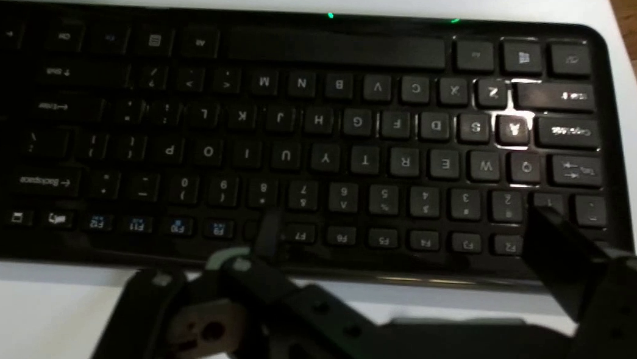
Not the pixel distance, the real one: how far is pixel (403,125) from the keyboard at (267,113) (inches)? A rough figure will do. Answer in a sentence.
distance from pixel (403,125) to the keyboard at (267,113) is roughly 3 inches

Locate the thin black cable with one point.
This photo doesn't show any thin black cable.

